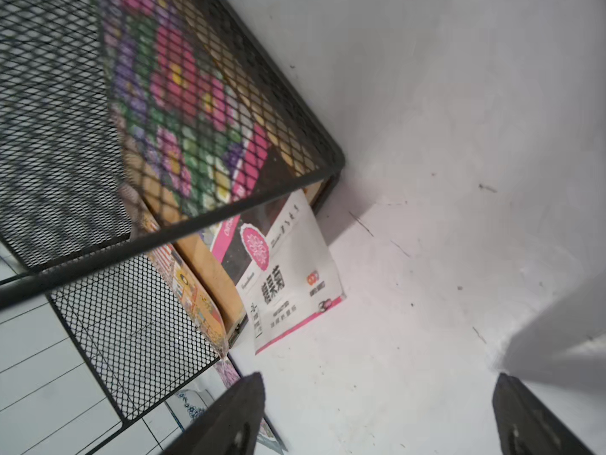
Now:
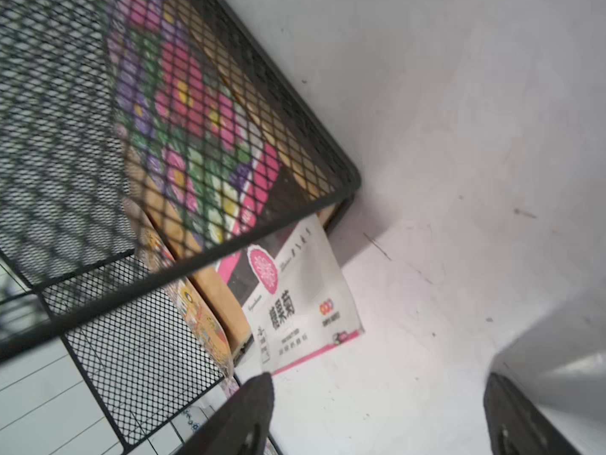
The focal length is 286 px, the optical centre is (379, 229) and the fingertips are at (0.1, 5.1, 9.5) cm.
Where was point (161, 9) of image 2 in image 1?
out of view
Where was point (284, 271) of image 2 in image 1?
[275, 248]
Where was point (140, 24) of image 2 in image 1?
[135, 8]
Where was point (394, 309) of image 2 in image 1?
[376, 282]
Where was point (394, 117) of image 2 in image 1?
[374, 102]
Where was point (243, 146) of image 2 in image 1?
[234, 126]
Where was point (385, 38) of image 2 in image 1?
[364, 28]
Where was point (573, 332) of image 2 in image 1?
[531, 296]
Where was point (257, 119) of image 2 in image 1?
[247, 101]
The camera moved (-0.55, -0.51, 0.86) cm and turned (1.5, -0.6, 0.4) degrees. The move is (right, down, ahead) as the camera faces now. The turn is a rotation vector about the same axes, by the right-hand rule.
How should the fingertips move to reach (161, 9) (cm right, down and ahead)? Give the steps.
In image 1: out of view, so can't triangulate
Depth ≈ 11.3 cm
Right of the camera ≈ -8.7 cm
Down from the camera ≈ -8.1 cm
Offset = (right, down, depth) - fingertips = (-8.7, -8.1, 11.3) - (0.1, 5.1, 9.5) = (-8.8, -13.2, 1.8) cm
Between the fingers? no
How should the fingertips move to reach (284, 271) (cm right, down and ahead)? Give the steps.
In image 1: (275, 248)
Lens distortion: small
Without the rotation = (275, 248) rotated by (-1.5, 0.6, -0.4) degrees = (278, 256)
Parallax in y = 256 - 271 = -15 px
Pixels from centre = 256 - 229 = 27 px
Depth = (focal length * move down - pixels from centre * move ahead) / parallax = (286 * (-0.51) - 27 * 0.86) / (-15) = (-145.86 - 23.22) / (-15) = -169.08 / (-15) = 11.3 cm
Right of the camera = (x - centre x) * depth / focal length = (284 - 379) * 11.3 / 286 = -3.8 cm
Down from the camera = (y - centre y) * depth / focal length = (271 - 229) * 11.3 / 286 = 1.7 cm
Offset = (right, down, depth) - fingertips = (-3.8, 1.7, 11.3) - (0.1, 5.1, 9.5) = (-3.9, -3.4, 1.8) cm
Between the fingers? no
